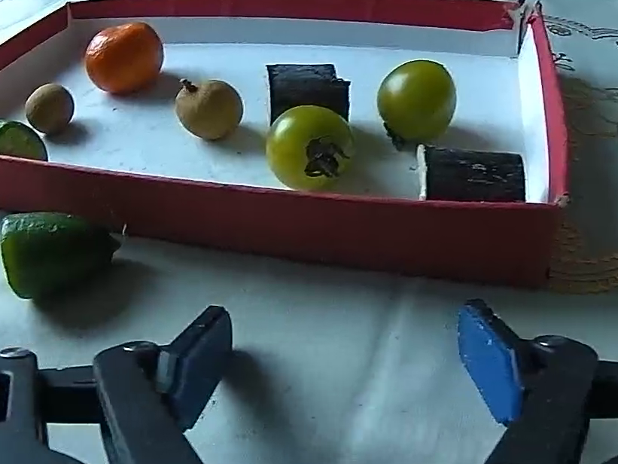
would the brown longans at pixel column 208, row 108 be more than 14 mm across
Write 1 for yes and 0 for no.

1

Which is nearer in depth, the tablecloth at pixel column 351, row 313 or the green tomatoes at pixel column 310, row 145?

tablecloth

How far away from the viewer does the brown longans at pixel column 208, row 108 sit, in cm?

24.3

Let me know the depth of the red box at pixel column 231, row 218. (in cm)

18.0

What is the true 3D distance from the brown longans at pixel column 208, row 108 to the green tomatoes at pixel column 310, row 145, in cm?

6.4

